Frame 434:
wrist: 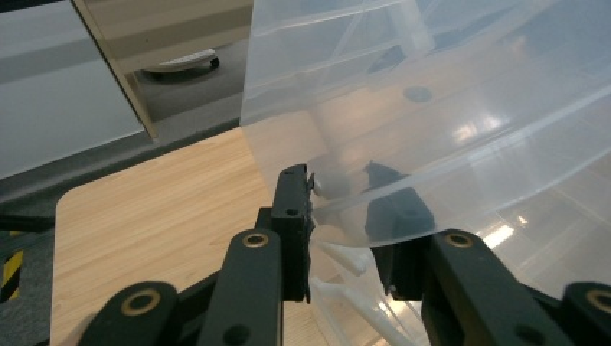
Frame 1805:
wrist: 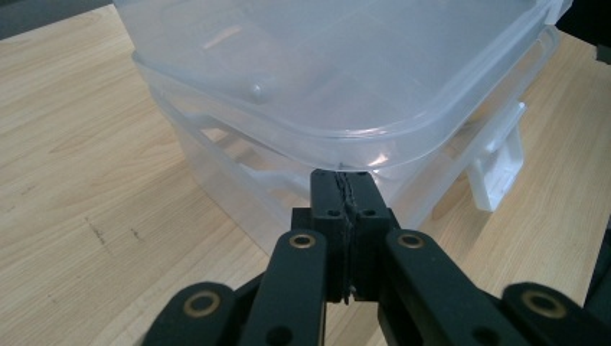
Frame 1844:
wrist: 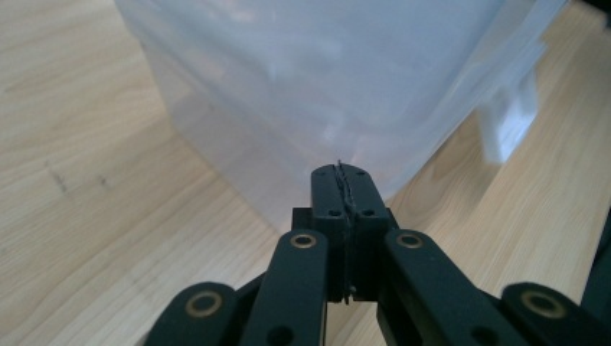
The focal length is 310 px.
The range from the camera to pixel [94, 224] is 19.8 centimeters.
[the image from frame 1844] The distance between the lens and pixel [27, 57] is 25.9 centimeters.
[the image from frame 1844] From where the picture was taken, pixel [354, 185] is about 9.7 centimeters away.
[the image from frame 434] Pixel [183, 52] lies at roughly 128.2 centimeters from the camera.
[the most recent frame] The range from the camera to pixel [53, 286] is 17.7 centimeters.
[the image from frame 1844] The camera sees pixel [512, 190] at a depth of 26.3 centimeters.
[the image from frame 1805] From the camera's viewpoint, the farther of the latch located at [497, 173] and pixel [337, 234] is the latch located at [497, 173].
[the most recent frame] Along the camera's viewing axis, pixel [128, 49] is 28.1 centimeters out.
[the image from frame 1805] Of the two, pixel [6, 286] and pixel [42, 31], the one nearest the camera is pixel [6, 286].
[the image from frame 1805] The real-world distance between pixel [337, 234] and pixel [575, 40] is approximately 60.6 centimeters.
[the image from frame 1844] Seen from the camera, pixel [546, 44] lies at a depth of 38.9 centimeters.
